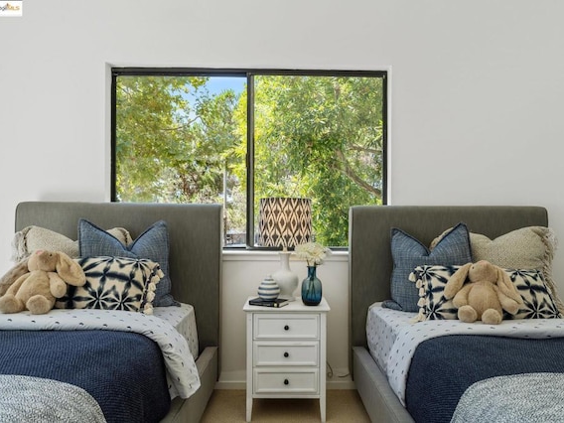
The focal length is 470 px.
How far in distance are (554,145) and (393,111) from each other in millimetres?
1043

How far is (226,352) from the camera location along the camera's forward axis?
9.71ft

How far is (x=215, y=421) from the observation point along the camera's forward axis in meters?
2.47

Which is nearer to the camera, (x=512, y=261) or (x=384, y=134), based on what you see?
(x=512, y=261)

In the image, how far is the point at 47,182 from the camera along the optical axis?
298cm

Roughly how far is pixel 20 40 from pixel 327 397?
288 cm

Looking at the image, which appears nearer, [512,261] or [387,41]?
[512,261]

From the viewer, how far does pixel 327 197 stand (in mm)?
3137

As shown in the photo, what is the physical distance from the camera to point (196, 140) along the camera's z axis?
10.4 ft

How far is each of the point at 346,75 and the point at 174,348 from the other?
2051 millimetres

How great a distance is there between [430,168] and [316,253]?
957mm

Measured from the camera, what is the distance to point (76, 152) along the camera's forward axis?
2986 mm

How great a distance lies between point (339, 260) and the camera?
2.98 m

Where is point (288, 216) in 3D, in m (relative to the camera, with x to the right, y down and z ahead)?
(0.04, 0.03, 2.62)

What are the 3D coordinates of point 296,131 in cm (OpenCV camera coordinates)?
(10, -53, 313)

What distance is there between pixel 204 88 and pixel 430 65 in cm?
147

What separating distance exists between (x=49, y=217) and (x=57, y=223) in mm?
59

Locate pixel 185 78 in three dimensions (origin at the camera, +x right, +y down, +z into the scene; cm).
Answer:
(-64, -88, 316)

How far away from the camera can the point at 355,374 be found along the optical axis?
272 cm

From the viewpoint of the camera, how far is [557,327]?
1.93 meters

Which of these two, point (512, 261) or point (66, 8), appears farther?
point (66, 8)
